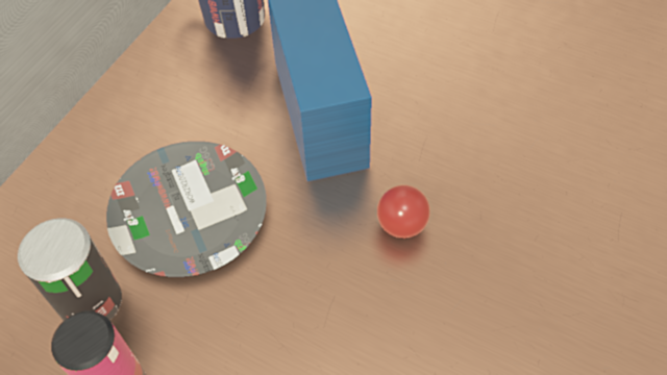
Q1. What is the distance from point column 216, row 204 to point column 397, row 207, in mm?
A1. 211

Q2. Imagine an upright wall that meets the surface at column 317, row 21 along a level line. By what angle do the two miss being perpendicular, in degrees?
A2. 0

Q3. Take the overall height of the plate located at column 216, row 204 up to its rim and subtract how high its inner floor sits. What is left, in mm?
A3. 10

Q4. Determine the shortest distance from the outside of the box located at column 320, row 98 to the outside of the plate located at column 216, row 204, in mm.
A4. 50

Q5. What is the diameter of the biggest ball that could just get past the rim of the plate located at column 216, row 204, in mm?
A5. 177

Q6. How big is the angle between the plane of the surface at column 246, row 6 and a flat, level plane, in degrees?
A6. 88

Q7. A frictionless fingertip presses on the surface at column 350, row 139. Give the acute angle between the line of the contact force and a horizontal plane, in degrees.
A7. 0

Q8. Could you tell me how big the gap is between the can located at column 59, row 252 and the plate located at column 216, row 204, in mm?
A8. 22

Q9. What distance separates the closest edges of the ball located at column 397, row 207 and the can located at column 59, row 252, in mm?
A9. 282

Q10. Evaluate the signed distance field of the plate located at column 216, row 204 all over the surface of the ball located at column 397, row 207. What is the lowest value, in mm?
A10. 124

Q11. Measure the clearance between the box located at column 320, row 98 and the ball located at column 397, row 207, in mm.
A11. 56

